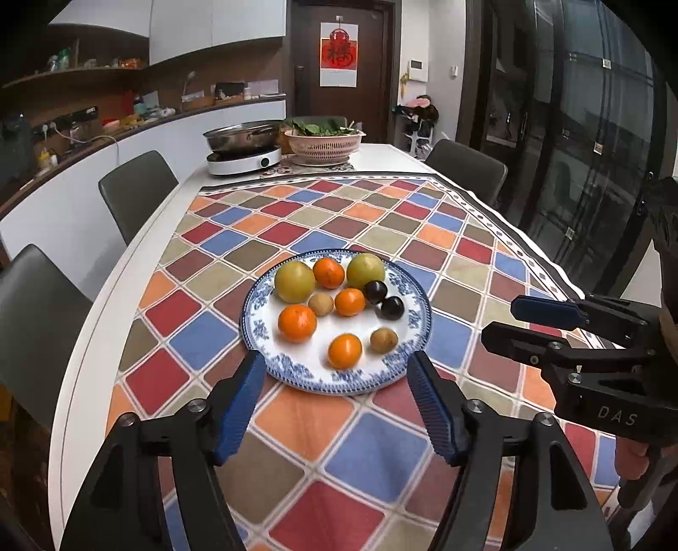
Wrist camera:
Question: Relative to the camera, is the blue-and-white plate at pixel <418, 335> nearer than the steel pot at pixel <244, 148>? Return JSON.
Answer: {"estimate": true}

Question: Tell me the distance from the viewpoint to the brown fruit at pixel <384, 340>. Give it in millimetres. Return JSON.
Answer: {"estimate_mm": 250}

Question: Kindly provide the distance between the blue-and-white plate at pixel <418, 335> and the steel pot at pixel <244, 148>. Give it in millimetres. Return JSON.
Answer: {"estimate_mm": 703}

